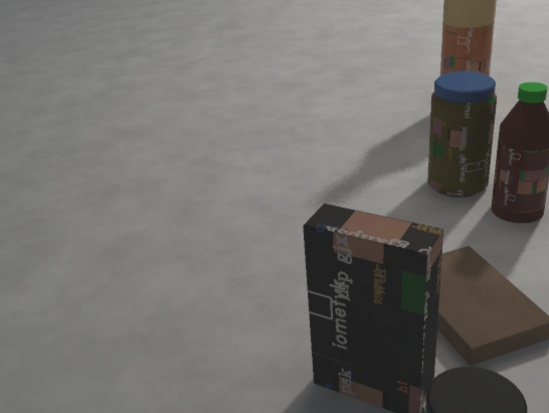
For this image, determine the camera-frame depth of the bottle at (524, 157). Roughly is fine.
74 cm
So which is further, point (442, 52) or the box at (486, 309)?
Point (442, 52)
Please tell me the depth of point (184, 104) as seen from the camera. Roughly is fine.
121 cm
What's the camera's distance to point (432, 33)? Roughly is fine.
145 cm
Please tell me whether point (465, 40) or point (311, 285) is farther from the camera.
Point (465, 40)
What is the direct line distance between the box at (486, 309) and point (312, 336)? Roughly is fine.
18 cm
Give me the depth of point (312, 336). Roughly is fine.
56 cm
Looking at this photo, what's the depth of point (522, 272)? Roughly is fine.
70 cm
